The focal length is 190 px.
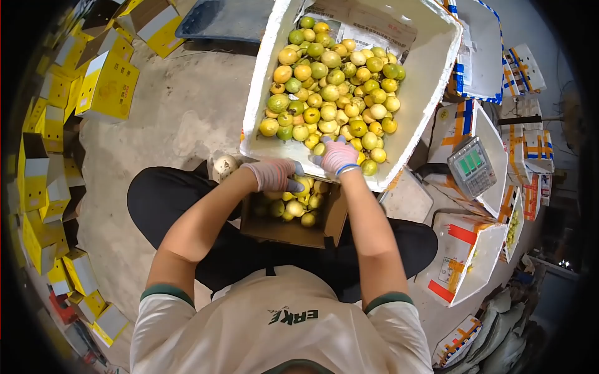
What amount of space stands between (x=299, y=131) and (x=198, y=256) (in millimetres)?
403

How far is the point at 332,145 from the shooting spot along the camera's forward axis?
48.0 cm

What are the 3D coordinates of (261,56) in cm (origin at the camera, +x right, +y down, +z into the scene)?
(-8.2, -27.4, 33.6)

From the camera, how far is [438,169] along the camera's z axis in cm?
67.8

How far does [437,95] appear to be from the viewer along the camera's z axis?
351 millimetres

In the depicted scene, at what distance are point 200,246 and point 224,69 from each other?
71.3cm

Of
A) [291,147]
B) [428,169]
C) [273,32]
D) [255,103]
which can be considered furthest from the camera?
[428,169]

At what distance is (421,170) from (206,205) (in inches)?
33.87

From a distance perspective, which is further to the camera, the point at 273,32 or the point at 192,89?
the point at 192,89

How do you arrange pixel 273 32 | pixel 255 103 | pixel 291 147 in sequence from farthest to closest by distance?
pixel 291 147
pixel 255 103
pixel 273 32

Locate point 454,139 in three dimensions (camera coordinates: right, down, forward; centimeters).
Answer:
(70.3, -20.7, 63.4)

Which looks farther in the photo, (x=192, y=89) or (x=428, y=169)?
(x=428, y=169)

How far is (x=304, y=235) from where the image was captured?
1.812 ft

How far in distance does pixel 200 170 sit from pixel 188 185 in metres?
0.184

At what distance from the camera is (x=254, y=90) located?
0.384m

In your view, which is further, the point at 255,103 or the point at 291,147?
the point at 291,147

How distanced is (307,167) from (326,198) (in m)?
0.207

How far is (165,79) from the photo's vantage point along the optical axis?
0.602 meters

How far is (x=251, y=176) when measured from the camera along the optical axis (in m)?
0.320

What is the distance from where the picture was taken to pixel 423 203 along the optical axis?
2.396 feet

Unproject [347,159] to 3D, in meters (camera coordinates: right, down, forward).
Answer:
(0.112, -0.061, 0.434)

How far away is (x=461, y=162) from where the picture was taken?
47.3cm

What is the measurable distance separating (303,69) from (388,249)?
18.27 inches
